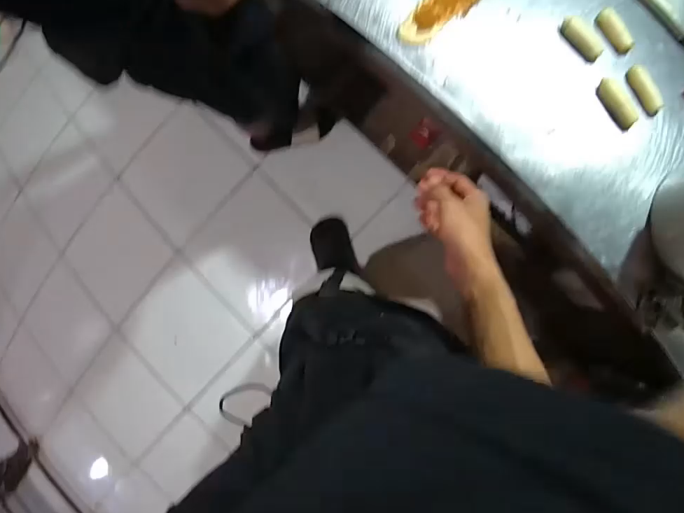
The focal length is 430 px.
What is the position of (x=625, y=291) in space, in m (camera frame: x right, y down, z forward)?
(0.424, 0.052, 0.546)

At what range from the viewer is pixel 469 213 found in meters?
0.443

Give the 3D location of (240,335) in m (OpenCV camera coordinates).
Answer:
(-0.341, 0.261, 1.401)

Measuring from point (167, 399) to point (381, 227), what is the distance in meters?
0.957

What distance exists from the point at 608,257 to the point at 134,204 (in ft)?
4.884

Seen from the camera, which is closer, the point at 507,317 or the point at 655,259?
the point at 507,317

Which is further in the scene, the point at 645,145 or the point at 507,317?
the point at 645,145

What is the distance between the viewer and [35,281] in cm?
147.2

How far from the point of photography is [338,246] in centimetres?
139.3

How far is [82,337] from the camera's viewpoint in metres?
1.486

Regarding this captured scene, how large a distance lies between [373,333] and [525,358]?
6.34 inches

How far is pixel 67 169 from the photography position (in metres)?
1.432

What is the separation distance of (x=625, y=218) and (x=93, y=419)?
6.047ft

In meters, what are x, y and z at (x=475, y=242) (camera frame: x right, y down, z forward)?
(0.136, -0.015, 0.428)

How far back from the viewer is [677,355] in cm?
55.6

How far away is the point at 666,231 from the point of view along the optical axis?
51.8 centimetres

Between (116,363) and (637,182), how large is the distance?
1.669 meters

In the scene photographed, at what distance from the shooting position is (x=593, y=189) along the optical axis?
0.554 m

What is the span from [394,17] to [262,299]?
1038 millimetres

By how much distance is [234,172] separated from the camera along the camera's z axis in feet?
4.686
